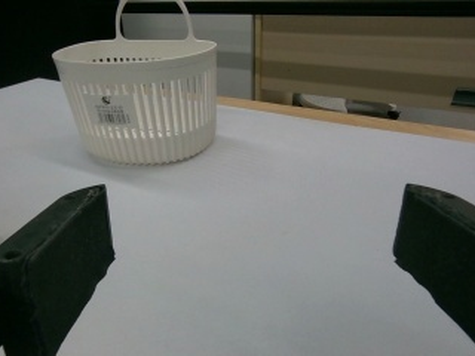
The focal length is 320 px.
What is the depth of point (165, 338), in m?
0.16
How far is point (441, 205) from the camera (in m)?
0.08
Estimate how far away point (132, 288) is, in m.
0.19
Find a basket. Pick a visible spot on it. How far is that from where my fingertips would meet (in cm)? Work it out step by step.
Where the fingertips would meet: at (250, 196), depth ≈ 11.2 cm
Basket: at (138, 85), depth ≈ 27.0 cm
Ahead = object depth - fingertip depth = 27.0 - 11.2 = 15.8 cm
Right of the fingertips ≈ -8.1 cm
Down from the fingertips ≈ -8.4 cm
Distance = sqrt(ahead^2 + right^2 + down^2) = sqrt(15.8^2 + (-8.1)^2 + (-8.4)^2) = 19.6 cm
